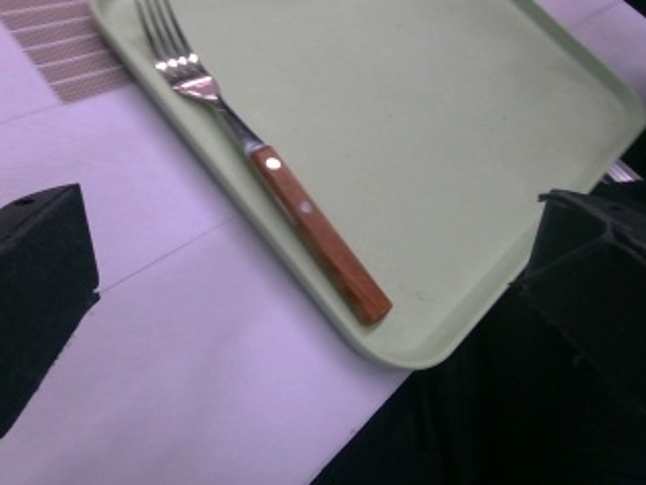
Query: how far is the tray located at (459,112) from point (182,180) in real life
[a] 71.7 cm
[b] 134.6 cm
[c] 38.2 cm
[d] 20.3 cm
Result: [d]
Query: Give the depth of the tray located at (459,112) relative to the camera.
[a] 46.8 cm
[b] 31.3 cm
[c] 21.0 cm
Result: [b]
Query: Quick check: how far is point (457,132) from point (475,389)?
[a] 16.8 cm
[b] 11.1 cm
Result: [a]
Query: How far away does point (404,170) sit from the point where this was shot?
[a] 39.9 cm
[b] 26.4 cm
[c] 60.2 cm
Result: [b]
